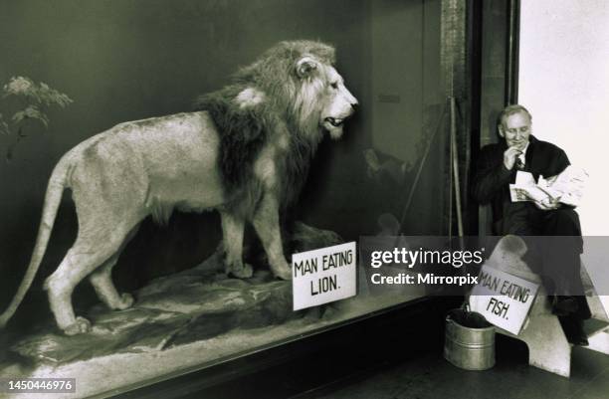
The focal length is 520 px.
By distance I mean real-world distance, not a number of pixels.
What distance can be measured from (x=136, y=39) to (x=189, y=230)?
88cm

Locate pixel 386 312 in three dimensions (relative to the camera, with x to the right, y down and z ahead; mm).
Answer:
(496, 685, 3152)

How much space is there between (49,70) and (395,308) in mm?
2274

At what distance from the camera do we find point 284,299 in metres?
2.75

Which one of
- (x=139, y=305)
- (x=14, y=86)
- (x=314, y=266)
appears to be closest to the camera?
(x=14, y=86)

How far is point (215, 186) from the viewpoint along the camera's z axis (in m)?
2.52

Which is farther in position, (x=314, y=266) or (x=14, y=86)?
(x=314, y=266)

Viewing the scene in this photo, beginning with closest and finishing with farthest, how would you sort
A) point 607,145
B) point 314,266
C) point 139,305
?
point 139,305 → point 314,266 → point 607,145

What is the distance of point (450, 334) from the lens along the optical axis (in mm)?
3170

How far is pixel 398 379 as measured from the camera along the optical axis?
3004 millimetres

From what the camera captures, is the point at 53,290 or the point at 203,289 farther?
the point at 203,289

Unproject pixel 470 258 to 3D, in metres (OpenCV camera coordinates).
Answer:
(1.11, 0.39, 3.50)

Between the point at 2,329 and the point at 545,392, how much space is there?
2662mm

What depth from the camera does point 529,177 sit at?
3.10m

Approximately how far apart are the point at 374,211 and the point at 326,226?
1.24 ft

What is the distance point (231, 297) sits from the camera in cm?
258

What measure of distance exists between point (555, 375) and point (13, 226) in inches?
115

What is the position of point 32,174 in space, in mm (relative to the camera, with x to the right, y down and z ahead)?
(-1064, -97, 2041)

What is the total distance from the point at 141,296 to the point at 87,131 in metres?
0.75

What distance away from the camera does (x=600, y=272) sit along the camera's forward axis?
360 centimetres

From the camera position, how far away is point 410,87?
3.23m

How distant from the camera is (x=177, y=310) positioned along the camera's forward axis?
2.41 metres

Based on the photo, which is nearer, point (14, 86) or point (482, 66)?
point (14, 86)
